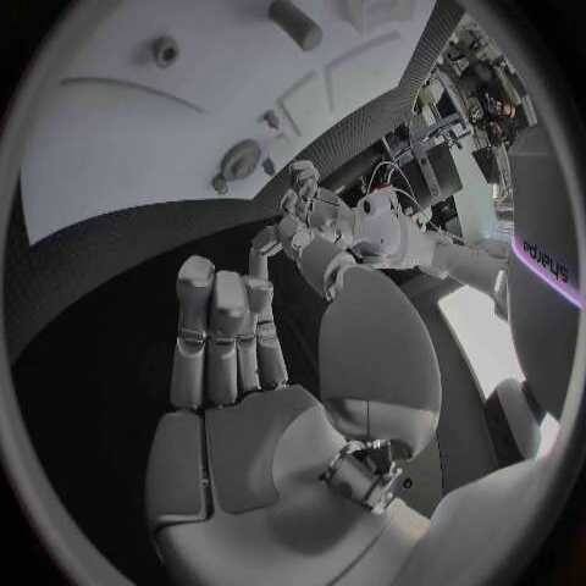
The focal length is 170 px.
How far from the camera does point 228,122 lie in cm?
13.0

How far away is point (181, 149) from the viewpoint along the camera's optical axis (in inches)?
4.65

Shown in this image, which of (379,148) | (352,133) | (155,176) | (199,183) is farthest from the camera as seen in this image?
(379,148)

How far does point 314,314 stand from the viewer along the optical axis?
4.988 ft

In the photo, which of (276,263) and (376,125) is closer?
(376,125)

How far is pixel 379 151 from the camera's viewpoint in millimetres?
994

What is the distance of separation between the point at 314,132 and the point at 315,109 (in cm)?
7.3

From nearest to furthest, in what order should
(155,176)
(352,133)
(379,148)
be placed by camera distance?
(155,176)
(352,133)
(379,148)

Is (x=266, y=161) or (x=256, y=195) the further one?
(x=256, y=195)

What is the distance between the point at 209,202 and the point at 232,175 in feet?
0.273

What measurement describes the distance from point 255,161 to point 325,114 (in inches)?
5.26

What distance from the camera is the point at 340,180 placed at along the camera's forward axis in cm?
134.1

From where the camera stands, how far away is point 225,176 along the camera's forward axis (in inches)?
7.86

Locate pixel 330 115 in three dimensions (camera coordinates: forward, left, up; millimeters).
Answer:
(212, -71, 240)

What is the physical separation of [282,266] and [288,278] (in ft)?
0.307

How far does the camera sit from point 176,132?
0.098 metres

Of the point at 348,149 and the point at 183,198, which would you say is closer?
the point at 183,198

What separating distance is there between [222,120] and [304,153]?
0.821ft

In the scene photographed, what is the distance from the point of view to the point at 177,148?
11.3 cm

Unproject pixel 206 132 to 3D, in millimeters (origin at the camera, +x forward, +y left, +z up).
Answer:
(123, 81, 128)

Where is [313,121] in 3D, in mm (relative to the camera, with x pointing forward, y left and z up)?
(207, -40, 218)

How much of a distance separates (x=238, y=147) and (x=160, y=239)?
0.608ft

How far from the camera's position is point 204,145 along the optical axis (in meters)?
0.137
